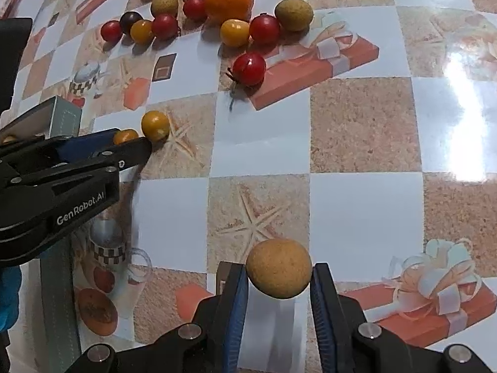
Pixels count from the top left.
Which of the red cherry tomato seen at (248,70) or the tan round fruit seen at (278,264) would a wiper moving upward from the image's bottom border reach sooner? the tan round fruit
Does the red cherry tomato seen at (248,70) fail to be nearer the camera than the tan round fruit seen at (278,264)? yes
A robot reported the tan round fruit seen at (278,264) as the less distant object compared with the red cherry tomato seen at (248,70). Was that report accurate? yes
